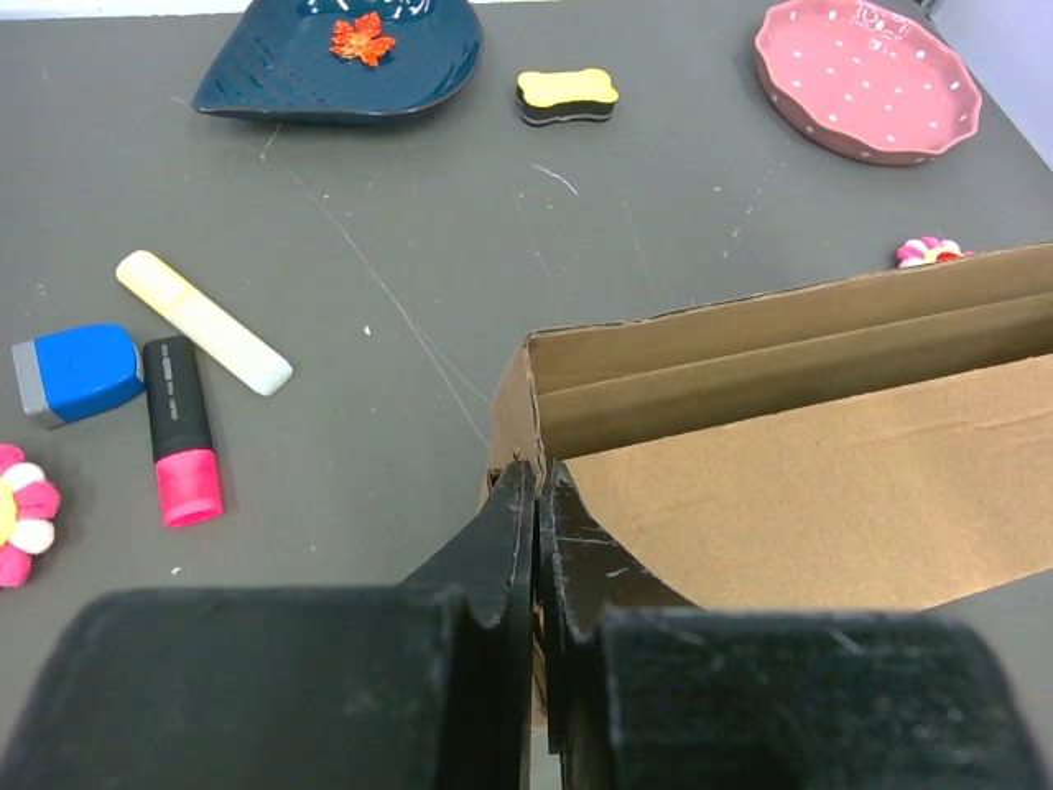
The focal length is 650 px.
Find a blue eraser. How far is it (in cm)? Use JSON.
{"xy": [83, 371], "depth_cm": 32.2}
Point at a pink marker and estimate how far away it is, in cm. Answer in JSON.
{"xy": [181, 435], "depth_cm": 31.9}
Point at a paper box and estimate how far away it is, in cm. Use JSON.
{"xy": [834, 445], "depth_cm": 18.0}
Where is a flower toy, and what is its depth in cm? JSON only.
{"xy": [30, 501], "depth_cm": 29.2}
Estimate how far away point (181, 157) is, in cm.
41.7
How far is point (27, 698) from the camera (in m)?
0.28
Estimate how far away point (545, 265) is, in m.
0.42
